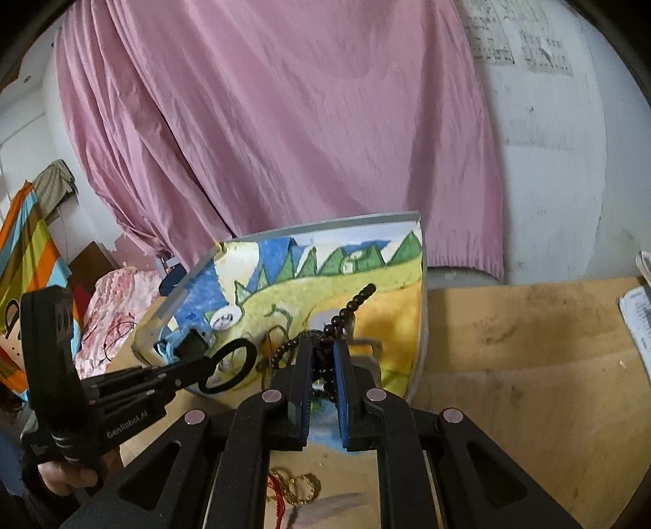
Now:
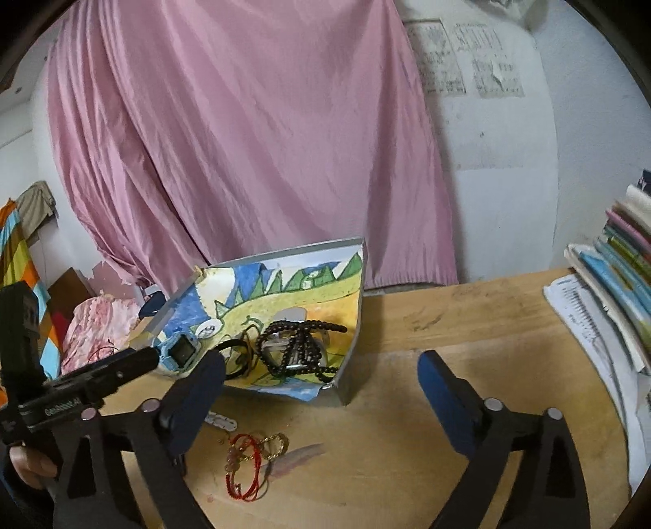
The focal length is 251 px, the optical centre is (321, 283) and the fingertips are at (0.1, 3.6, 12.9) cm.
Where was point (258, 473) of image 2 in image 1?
[280, 519]
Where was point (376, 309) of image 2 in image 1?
[440, 310]
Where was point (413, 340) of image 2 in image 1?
[485, 357]
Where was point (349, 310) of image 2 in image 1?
[406, 308]
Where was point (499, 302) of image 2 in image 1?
[577, 313]
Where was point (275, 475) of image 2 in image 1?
[300, 523]
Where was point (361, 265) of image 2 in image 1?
[420, 249]
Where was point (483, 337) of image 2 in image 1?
[563, 359]
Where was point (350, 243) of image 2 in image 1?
[403, 219]
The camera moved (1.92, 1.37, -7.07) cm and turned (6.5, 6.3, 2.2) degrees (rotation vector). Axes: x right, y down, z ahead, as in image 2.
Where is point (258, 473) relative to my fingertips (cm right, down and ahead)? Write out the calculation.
In image 1: (280, 519)
Lens distortion: too large to triangulate
Depth by eye ≈ 15.2 cm
Right of the camera ≈ -5.0 cm
Down from the camera ≈ 15.1 cm
Offset = (right, down, depth) - fingertips = (-5.0, 15.1, 15.2) - (0.1, 3.6, 12.9) = (-5.1, 11.5, 2.3) cm
Is that point where the fingertips would close? no
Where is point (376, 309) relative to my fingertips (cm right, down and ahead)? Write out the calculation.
In image 1: (440, 310)
Lens distortion: too large to triangulate
Depth by eye ≈ 28.1 cm
Right of the camera = (x - centre x) × depth / focal length = (376 - 321) × 28.1 / 251 = 6.2 cm
Down from the camera = (y - centre y) × depth / focal length = (309 - 283) × 28.1 / 251 = 2.9 cm
Offset = (right, down, depth) - fingertips = (6.2, 2.9, 28.1) - (0.1, 3.6, 12.9) = (6.1, -0.7, 15.2) cm
Is that point where the fingertips would close? no
